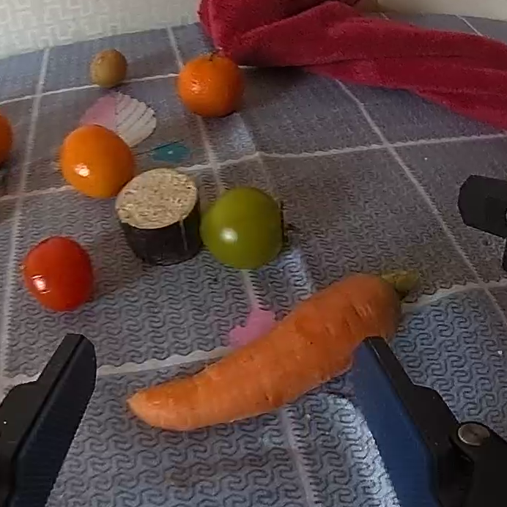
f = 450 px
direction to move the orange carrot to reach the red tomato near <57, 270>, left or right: left
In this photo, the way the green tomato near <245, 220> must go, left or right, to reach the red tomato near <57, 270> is left.
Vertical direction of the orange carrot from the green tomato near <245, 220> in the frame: down
